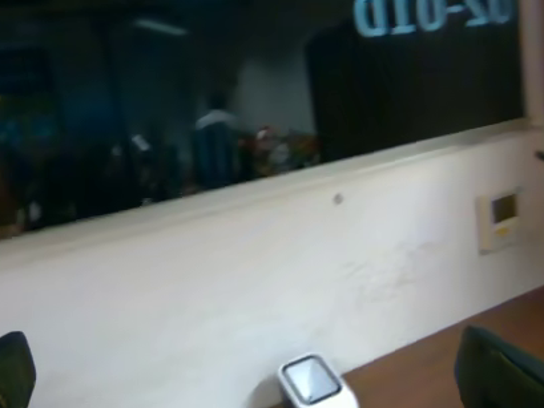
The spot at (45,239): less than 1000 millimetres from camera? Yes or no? yes
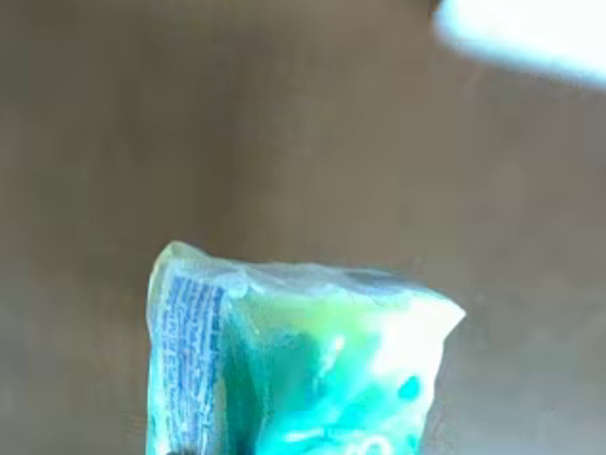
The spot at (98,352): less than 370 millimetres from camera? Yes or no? yes
